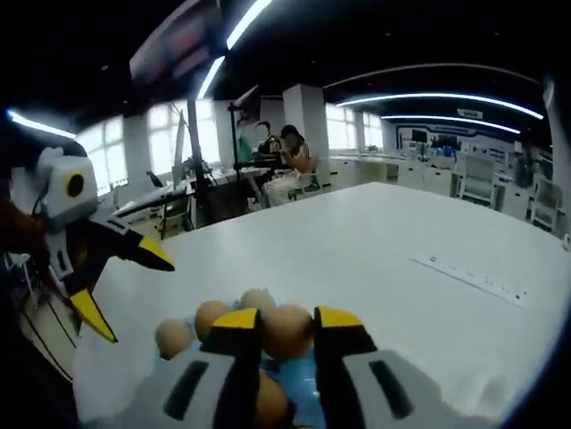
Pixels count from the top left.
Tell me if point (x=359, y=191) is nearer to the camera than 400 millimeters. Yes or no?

No

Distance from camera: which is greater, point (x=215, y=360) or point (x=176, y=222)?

point (x=176, y=222)

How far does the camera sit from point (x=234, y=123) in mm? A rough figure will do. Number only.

1546

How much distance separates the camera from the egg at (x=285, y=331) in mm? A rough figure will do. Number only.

93

